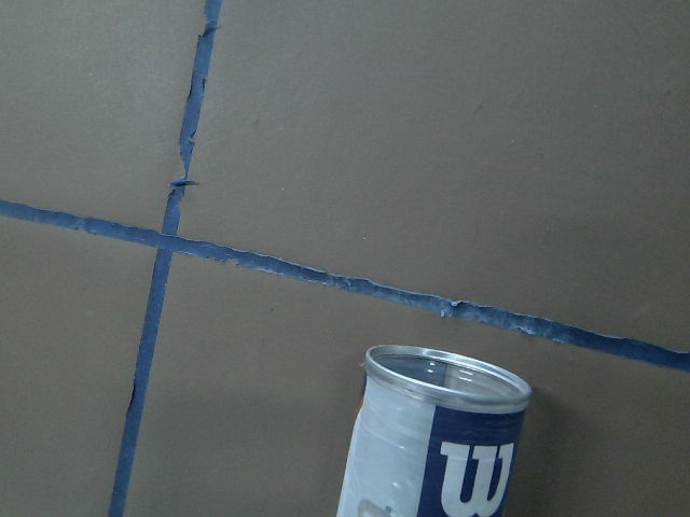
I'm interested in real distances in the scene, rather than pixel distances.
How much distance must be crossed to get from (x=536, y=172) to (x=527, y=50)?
6.5 cm

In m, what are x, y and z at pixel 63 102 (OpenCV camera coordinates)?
(-0.181, -0.102, 0.320)

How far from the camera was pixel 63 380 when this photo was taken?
0.319 meters

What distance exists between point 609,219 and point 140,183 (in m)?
0.267

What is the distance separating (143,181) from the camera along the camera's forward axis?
1.009 feet

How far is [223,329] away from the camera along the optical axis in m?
0.296

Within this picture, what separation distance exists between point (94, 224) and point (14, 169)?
0.071m

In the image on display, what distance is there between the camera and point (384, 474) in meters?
0.207

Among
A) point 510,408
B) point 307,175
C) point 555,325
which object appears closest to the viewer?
point 510,408

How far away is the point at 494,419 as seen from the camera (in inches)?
7.87

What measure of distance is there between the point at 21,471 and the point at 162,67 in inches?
10.85

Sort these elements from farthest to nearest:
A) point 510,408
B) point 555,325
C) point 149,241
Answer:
point 149,241, point 555,325, point 510,408

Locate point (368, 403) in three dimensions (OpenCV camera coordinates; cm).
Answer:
(1.0, 6.2, 21.9)

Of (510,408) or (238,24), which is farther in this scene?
(238,24)

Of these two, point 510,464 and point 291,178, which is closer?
point 510,464

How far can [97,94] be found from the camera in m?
0.315

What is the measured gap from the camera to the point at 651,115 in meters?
0.250

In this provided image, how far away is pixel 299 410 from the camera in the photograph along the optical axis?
286 millimetres

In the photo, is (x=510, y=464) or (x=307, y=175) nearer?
(x=510, y=464)

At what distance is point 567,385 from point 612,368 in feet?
0.077

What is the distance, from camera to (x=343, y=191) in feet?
0.925

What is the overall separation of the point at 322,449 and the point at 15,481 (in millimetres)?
211

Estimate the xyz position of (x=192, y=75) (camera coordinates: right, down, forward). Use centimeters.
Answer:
(-9.2, -11.2, 30.2)
